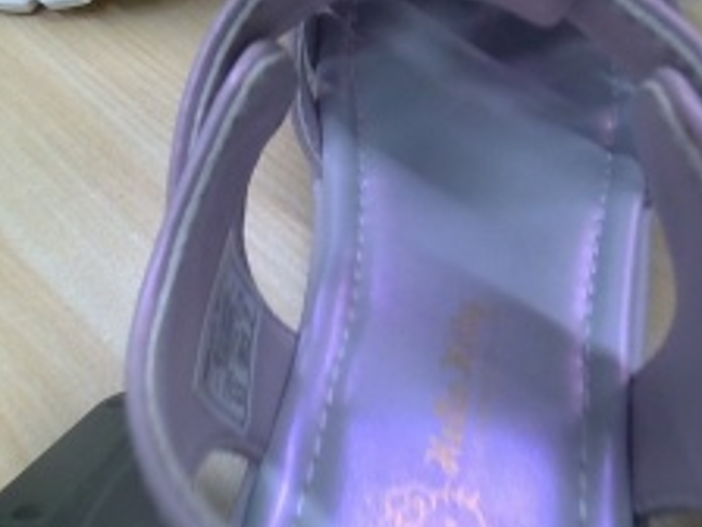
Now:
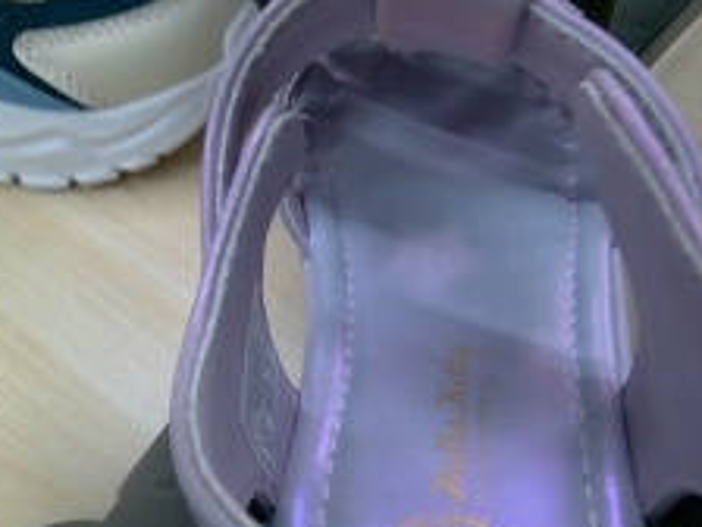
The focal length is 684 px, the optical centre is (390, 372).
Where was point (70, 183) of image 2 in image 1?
[34, 6]
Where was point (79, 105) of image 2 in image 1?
out of view
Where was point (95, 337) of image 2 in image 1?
[33, 191]
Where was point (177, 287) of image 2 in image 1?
[143, 139]
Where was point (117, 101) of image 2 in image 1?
out of view
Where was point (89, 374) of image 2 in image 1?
[18, 236]
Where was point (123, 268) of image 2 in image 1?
[82, 111]
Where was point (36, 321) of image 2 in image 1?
out of view
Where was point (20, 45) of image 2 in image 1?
out of view
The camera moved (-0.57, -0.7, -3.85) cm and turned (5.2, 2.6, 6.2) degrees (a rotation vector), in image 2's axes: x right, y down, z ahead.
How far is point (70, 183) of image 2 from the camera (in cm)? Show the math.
In image 1: (34, 6)
Lens distortion: small
With the camera's turn undone = (34, 6) rotated by (-5.2, -2.6, -6.2) degrees = (-25, 115)
Parallax in x = -25 − 70 = -95 px
Pixels from centre = -25 − 390 = -415 px
Depth = (focal length × move right − pixels from centre × move ahead) / parallax = (684 × (-0.57) − (-415) × (-3.85)) / (-95) = (-389.88 − 1597.75) / (-95) = -1987.63 / (-95) = 20.9 cm
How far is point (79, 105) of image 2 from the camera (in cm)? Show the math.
In image 1: out of view, so can't triangulate
Depth by eye ≈ 19.0 cm
